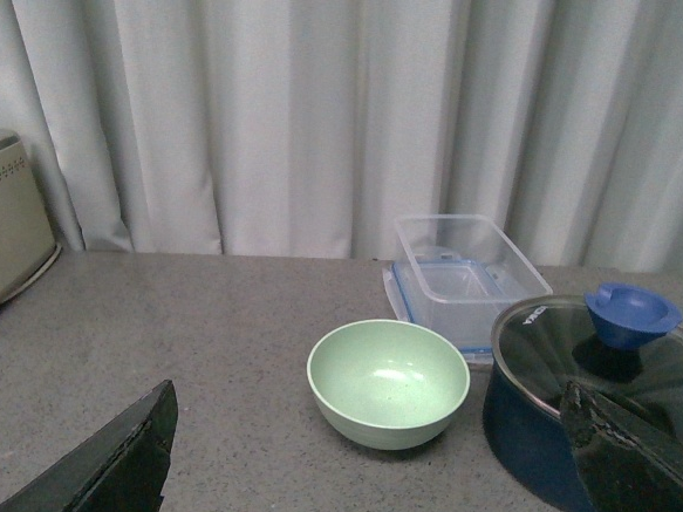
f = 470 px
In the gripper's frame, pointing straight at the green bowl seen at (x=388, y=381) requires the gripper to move down.
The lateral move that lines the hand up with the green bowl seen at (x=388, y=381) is 5.6 cm to the right.
